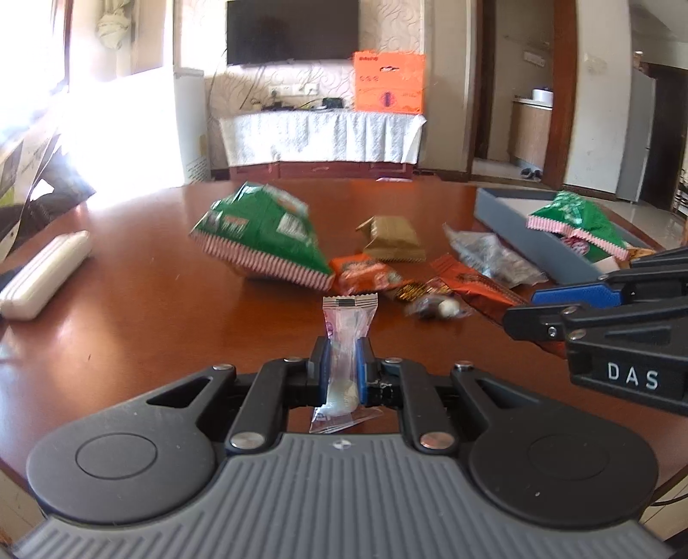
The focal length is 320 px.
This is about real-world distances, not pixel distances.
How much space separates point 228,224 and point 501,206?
31.7 centimetres

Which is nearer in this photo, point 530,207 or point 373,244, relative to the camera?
point 373,244

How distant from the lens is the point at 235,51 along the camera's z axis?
1.920 meters

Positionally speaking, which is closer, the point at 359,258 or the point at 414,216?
the point at 359,258

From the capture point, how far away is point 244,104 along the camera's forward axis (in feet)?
7.349

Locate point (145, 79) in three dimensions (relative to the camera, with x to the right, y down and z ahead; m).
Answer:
(-1.274, -1.229, 1.496)

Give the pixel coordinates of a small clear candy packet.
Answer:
(346, 340)

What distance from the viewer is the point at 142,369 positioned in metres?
0.198

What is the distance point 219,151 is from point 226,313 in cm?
253.8

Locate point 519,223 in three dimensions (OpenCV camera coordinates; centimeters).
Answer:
(20.6, -5.6, 33.5)

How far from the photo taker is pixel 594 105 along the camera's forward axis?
211.2 centimetres

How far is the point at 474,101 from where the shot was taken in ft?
7.047

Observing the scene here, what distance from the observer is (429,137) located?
7.648 ft

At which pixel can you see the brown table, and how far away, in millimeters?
(151,323), 244 millimeters

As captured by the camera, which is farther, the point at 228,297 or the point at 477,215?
the point at 477,215

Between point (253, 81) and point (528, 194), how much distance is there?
2.400 metres

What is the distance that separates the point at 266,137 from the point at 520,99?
3.184 meters

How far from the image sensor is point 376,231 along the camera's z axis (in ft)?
1.091

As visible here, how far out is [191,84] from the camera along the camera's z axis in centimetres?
181.3
